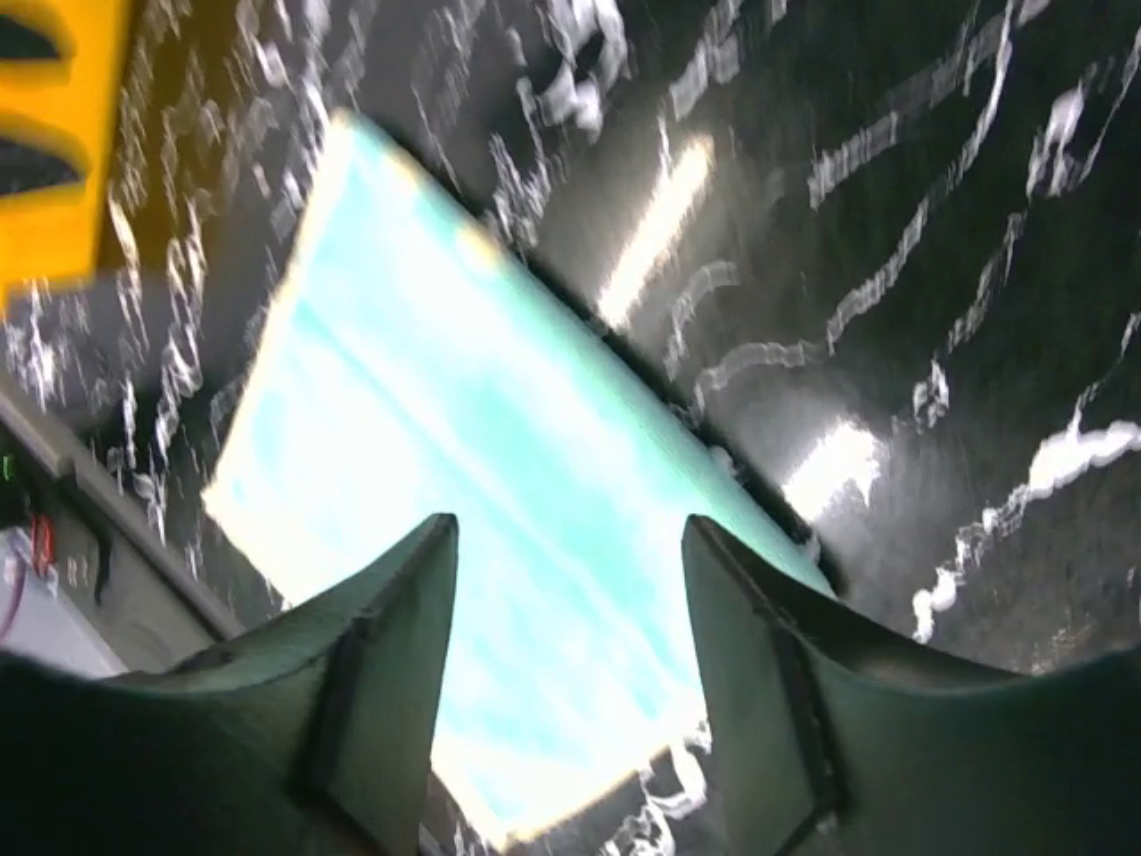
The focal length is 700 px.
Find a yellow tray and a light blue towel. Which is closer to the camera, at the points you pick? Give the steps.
Yellow tray: pixel (57, 102), depth ≈ 32.2 cm
Light blue towel: pixel (425, 382), depth ≈ 28.0 cm
Compare the depths: 28.0 < 32.2
Answer: light blue towel
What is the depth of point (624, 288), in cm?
23.4
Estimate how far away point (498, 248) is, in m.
0.247
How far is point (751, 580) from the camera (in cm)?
10.2
